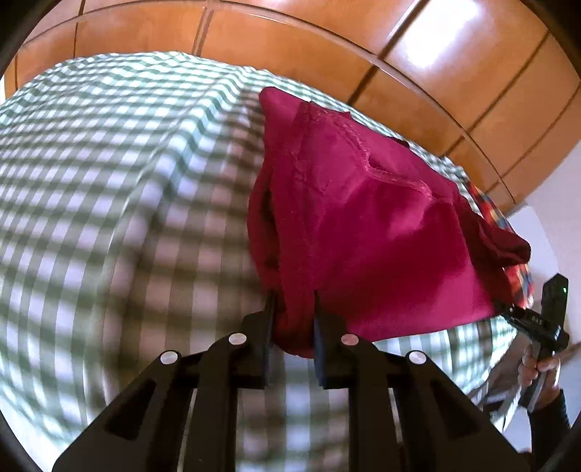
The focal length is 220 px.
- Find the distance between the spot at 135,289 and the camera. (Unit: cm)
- 10.2cm
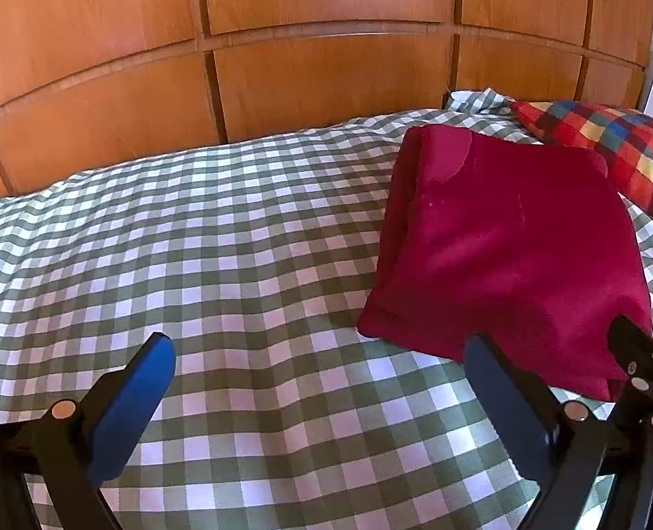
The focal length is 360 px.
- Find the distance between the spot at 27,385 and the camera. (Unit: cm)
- 18.1cm
